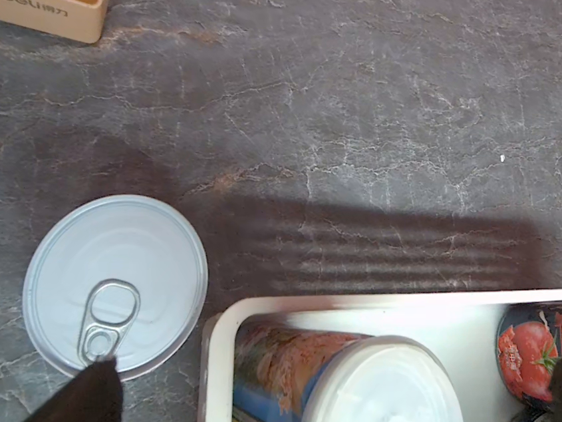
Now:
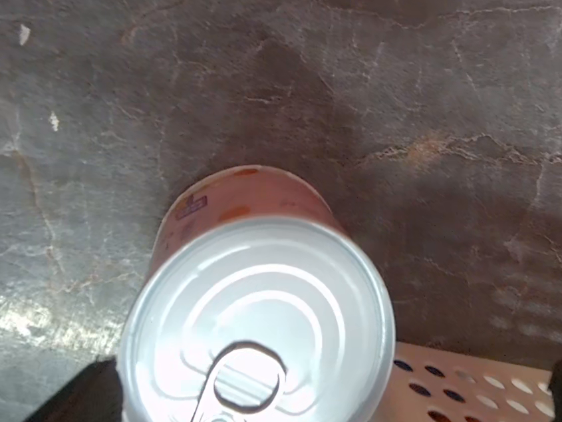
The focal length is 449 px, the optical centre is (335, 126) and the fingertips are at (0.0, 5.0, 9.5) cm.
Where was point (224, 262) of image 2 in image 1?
[83, 233]
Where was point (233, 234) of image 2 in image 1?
[88, 214]
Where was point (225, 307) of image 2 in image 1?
[89, 260]
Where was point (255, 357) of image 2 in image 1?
[116, 289]
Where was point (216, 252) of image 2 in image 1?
[78, 227]
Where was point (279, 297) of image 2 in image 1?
[124, 247]
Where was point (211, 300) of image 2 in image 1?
[79, 258]
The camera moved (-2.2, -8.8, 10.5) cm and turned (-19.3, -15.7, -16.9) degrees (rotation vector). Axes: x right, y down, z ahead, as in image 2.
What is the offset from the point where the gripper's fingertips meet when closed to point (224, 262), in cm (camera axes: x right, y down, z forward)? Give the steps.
Same point in image 1: (83, 233)
Lens distortion: small
With the camera's turn undone = (83, 233) rotated by (19.3, 15.7, 16.9) degrees = (229, 25)
Parallax in y = 25 − 262 = -237 px
Pixels from centre = 25 − 126 = -101 px
Depth = (focal length × move down − pixels from centre × move ahead) / parallax = (449 × (-8.8) − (-101) × 10.5) / (-237) = (-3951.2 − (-1060.5)) / (-237) = -2890.7 / (-237) = 12.2 cm
Right of the camera ≈ -3.0 cm
Down from the camera ≈ 3.5 cm
Offset = (right, down, depth) − fingertips = (-3.0, 3.5, 12.2) − (0.0, 5.0, 9.5) = (-3.0, -1.5, 2.7) cm
Is that point where the fingertips would close? no
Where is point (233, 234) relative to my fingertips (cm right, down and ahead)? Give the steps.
Same point in image 1: (88, 214)
Lens distortion: small
With the camera's turn undone = (88, 214) rotated by (19.3, 15.7, 16.9) degrees = (236, 9)
Parallax in y = 9 − 234 = -225 px
Pixels from centre = 9 − 126 = -117 px
Depth = (focal length × move down − pixels from centre × move ahead) / parallax = (449 × (-8.8) − (-117) × 10.5) / (-225) = (-3951.2 − (-1228.5)) / (-225) = -2722.7 / (-225) = 12.1 cm
Right of the camera ≈ -2.7 cm
Down from the camera ≈ 2.7 cm
Offset = (right, down, depth) − fingertips = (-2.7, 2.7, 12.1) − (0.0, 5.0, 9.5) = (-2.7, -2.3, 2.6) cm
Is that point where the fingertips would close? no
